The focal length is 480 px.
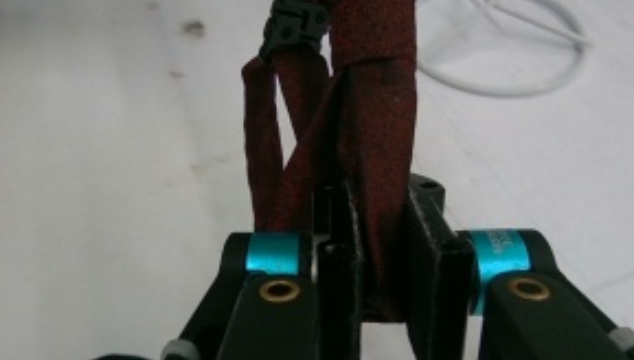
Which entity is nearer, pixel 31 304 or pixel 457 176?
pixel 31 304

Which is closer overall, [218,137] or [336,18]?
[336,18]

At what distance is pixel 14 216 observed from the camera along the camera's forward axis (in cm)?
27.1

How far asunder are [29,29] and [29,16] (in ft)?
0.068

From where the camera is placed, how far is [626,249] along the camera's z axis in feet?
0.783

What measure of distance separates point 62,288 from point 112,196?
2.33 inches

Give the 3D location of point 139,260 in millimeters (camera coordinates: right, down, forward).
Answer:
(-92, 42, 247)

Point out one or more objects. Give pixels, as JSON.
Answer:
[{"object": "dark red bow tie", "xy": [376, 121]}]

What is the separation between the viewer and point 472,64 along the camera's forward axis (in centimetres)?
33.7

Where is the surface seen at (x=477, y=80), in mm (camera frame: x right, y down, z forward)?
(109, -68, 326)

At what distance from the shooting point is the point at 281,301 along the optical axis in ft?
0.220

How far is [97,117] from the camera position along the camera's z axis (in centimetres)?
31.9

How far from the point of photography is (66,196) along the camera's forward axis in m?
0.278

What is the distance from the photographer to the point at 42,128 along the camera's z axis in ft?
1.037

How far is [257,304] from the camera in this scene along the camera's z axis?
2.60 inches

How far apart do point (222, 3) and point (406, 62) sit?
35.2cm

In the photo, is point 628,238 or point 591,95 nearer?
point 628,238

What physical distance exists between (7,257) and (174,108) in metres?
0.131
